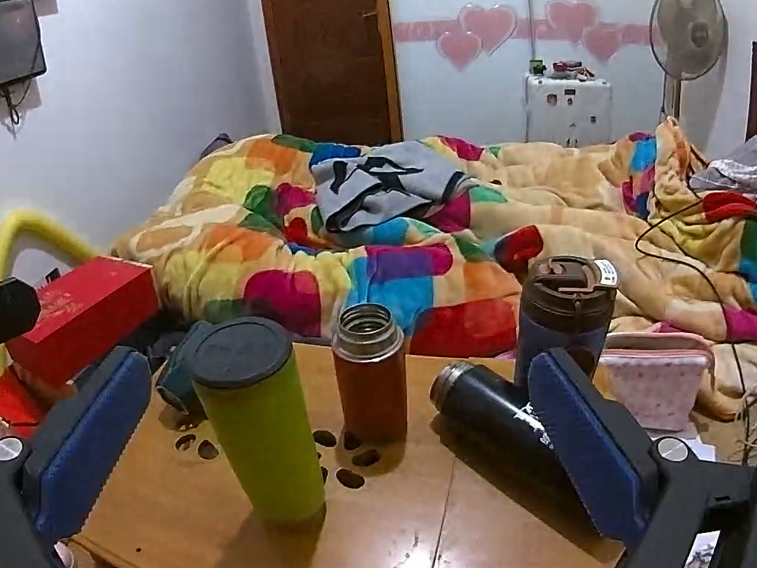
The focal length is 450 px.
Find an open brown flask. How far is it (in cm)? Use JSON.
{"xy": [369, 382], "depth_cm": 35.0}
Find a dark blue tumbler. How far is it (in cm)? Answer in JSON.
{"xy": [565, 320], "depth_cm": 30.8}
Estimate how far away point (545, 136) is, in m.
1.697
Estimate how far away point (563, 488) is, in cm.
26.6
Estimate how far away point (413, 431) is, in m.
0.393
